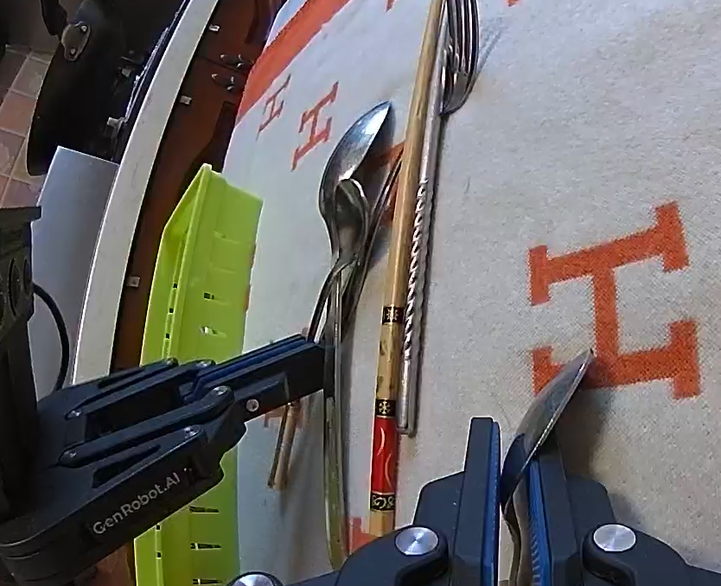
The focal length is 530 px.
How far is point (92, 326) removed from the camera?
0.491 metres

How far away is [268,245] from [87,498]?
0.693 feet

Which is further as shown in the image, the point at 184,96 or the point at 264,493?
the point at 184,96

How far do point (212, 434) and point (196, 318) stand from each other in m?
0.152

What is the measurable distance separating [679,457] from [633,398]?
0.70 inches

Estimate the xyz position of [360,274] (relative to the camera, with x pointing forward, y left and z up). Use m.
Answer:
(0.211, 0.000, 0.007)

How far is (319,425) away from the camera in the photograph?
22.0 centimetres

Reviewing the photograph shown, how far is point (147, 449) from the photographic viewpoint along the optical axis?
0.508 ft

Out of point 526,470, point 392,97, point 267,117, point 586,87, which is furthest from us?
point 267,117

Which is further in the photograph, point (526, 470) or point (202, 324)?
point (202, 324)

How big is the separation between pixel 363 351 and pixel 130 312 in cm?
41.7

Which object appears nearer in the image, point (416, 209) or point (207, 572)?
point (416, 209)

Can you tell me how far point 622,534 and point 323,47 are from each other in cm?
35.7

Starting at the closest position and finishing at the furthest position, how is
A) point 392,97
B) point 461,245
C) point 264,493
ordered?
point 461,245, point 392,97, point 264,493

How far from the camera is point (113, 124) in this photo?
670 mm

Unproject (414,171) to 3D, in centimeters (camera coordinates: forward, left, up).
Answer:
(18.6, -1.8, 4.3)

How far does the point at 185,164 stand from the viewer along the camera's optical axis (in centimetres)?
61.2

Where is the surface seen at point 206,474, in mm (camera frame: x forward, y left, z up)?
(159, 52, -56)

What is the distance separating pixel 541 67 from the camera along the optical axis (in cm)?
15.5

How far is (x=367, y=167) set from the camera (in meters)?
0.224

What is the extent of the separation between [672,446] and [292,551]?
18.3 cm

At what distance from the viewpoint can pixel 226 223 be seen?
33.6 cm

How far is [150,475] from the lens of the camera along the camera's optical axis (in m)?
0.144
